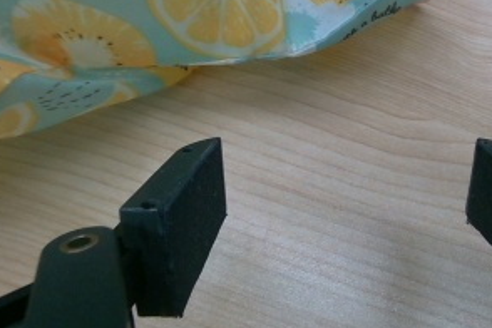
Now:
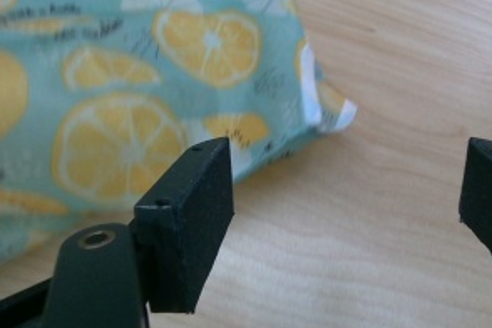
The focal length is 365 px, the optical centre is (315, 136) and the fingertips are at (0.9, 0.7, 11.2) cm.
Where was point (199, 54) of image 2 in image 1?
out of view
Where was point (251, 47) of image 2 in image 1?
out of view
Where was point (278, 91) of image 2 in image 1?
out of view
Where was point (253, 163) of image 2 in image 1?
[355, 14]
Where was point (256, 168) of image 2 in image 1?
[358, 21]
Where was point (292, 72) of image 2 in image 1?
out of view
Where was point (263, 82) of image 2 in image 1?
out of view
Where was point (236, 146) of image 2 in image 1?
[333, 3]
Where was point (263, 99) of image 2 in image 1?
out of view
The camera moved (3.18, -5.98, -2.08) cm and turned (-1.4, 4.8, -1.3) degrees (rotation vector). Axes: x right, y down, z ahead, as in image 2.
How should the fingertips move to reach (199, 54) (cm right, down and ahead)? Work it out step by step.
Match in image 1: out of view, so can't triangulate
Estimated depth ≈ 17.8 cm
Right of the camera = (x - centre x) · depth / focal length = (199 - 315) · 17.8 / 365 = -5.7 cm
Down from the camera = (y - centre y) · depth / focal length = (54 - 136) · 17.8 / 365 = -4.0 cm
From the fingertips = (right, down, depth) - fingertips = (-5.7, -4.0, 17.8) - (0.9, 0.7, 11.2) = (-6.6, -4.7, 6.6) cm
Between the fingers? no
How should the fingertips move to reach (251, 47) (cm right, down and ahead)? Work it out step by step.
Match in image 1: out of view, so can't triangulate
Estimated depth ≈ 17.9 cm
Right of the camera = (x - centre x) · depth / focal length = (251 - 315) · 17.9 / 365 = -3.1 cm
Down from the camera = (y - centre y) · depth / focal length = (47 - 136) · 17.9 / 365 = -4.4 cm
From the fingertips = (right, down, depth) - fingertips = (-3.1, -4.4, 17.9) - (0.9, 0.7, 11.2) = (-4.0, -5.1, 6.7) cm
Between the fingers? no
